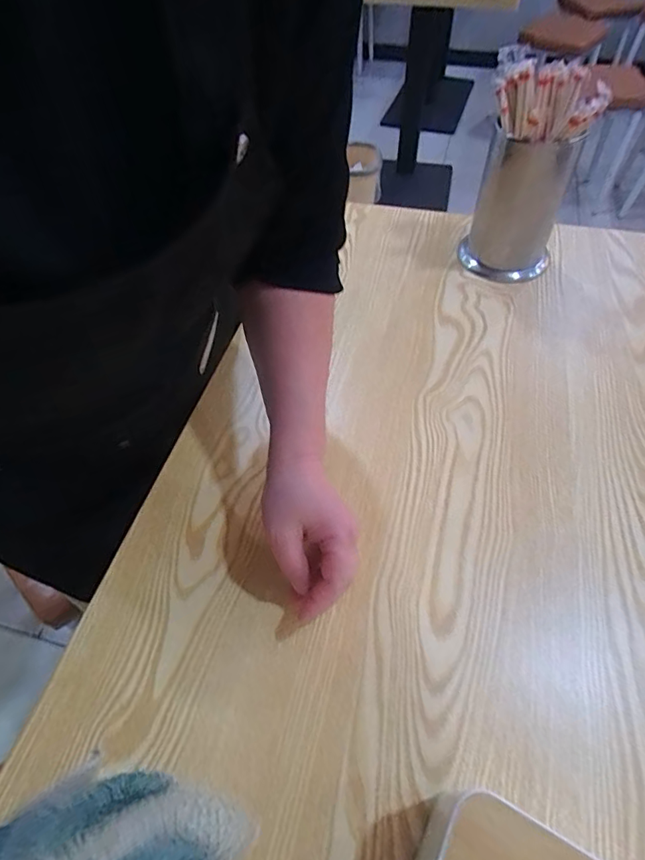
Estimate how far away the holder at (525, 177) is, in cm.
57.6
